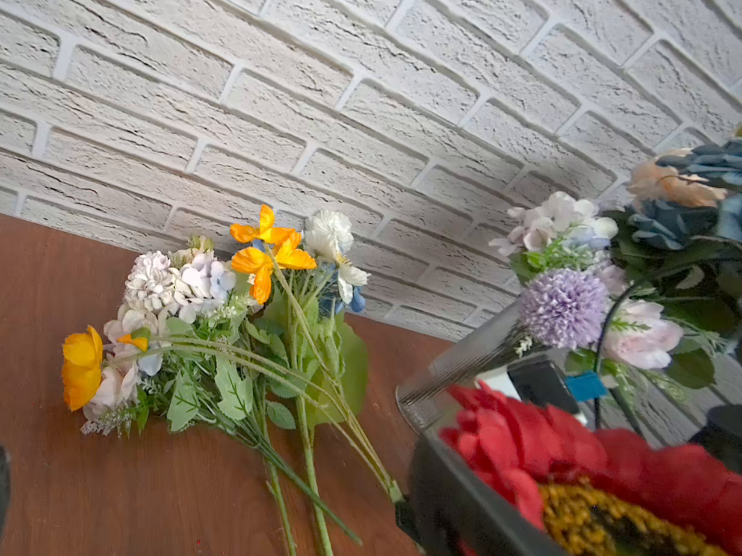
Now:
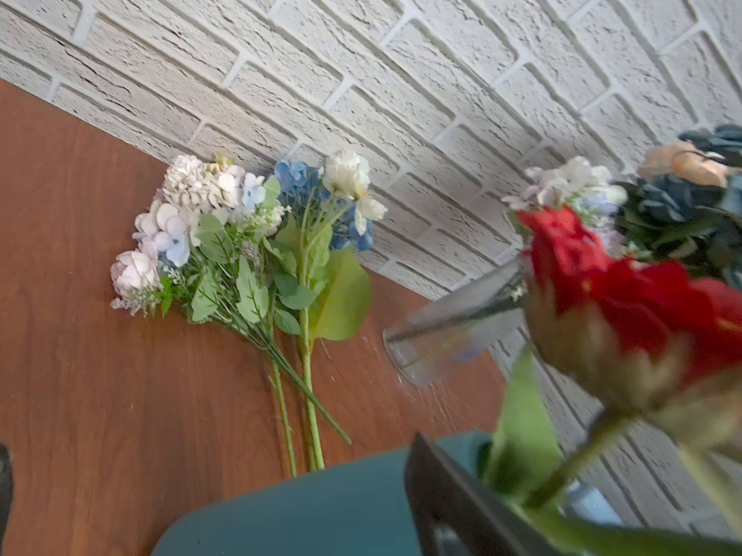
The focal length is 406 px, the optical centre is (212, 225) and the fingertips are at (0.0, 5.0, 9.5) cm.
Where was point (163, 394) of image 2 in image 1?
[150, 531]
